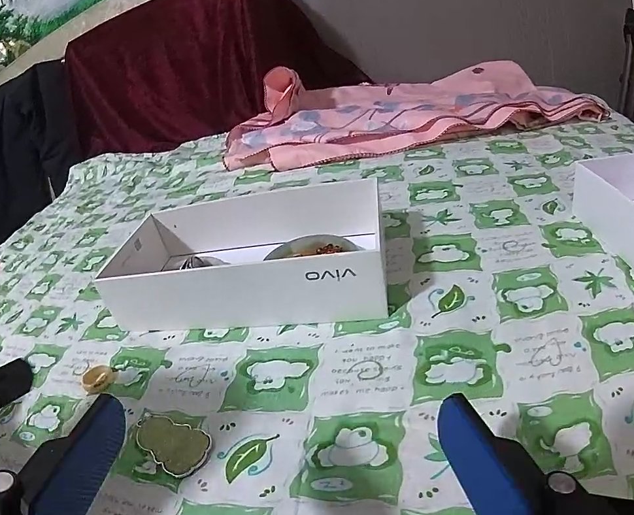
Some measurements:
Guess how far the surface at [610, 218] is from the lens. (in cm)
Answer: The z-distance from the camera to the surface at [610, 218] is 21.9 cm.
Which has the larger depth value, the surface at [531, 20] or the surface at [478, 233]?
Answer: Of the surface at [531, 20] and the surface at [478, 233], the one farther from the camera is the surface at [531, 20].
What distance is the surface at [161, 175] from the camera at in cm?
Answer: From where the picture was taken, the surface at [161, 175] is about 54.7 cm away.
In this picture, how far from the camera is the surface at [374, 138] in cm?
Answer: The surface at [374, 138] lies at roughly 44.1 cm from the camera.
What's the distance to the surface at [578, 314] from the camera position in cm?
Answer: The surface at [578, 314] is at a depth of 18.6 cm.
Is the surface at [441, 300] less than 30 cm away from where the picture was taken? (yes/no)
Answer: yes
